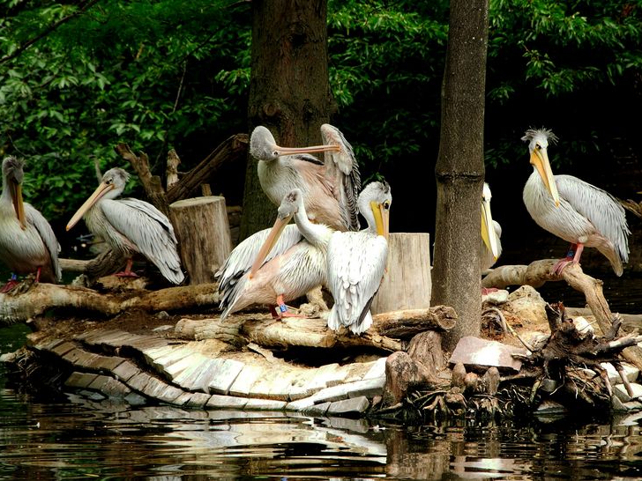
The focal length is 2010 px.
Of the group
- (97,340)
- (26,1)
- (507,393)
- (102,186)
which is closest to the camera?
(507,393)

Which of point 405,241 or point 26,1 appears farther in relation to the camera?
point 26,1

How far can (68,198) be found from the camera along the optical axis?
1467 inches

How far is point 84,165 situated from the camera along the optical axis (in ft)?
121

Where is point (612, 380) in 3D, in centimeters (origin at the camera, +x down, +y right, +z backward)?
(90, 187, -1288)

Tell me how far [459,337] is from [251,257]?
6.34ft

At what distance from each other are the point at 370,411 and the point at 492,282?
4.45 metres

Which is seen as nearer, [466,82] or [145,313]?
[466,82]

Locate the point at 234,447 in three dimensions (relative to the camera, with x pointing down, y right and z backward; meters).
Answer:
(1.11, -0.47, -10.78)

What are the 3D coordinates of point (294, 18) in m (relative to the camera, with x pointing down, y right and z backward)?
(-1.85, -0.22, -16.69)

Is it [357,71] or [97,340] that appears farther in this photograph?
[357,71]

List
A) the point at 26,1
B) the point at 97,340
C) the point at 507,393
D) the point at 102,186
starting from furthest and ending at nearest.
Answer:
the point at 26,1
the point at 102,186
the point at 97,340
the point at 507,393

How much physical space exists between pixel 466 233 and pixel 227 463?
3.61 meters

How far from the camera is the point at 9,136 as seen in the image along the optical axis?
37.2 m

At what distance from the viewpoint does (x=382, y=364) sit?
12628mm

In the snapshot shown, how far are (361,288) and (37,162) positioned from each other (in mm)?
25571

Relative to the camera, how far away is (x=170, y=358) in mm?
14262

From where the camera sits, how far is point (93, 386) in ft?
49.5

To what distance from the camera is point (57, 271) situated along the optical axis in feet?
60.6

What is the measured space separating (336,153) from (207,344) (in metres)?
2.17

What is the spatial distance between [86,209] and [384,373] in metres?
6.60

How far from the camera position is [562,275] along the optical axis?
48.3 ft

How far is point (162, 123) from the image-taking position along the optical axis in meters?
36.1
